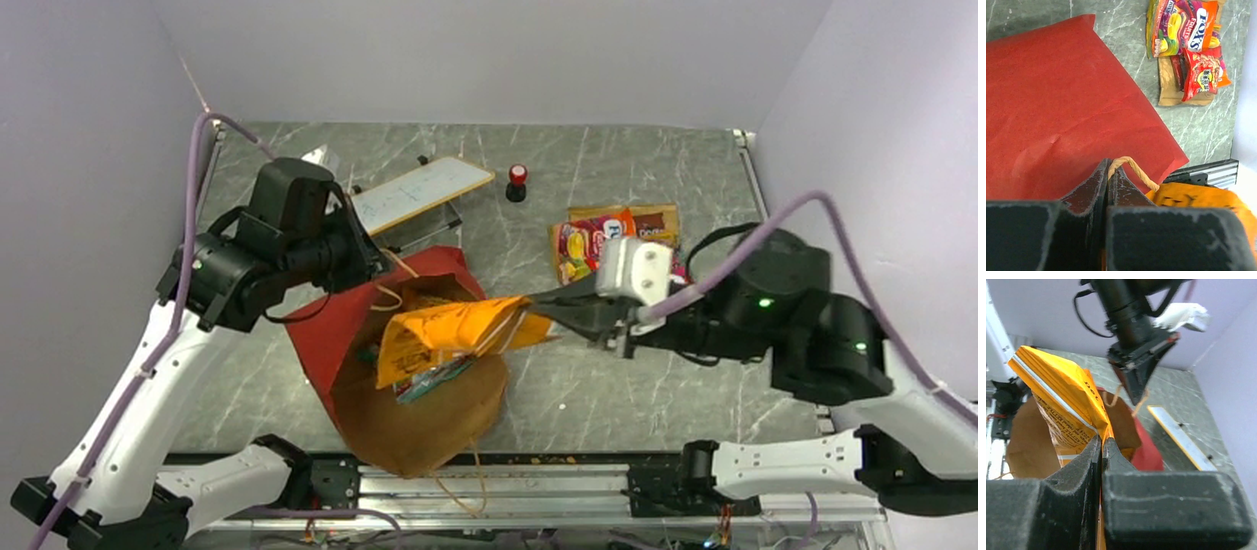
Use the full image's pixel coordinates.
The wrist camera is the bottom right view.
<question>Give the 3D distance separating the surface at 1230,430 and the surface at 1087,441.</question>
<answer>About 33 inches</answer>
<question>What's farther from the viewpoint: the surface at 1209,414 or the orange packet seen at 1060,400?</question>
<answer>The surface at 1209,414</answer>
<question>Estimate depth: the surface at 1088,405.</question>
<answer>About 5 inches</answer>
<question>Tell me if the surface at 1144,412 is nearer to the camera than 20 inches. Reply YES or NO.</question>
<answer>NO</answer>
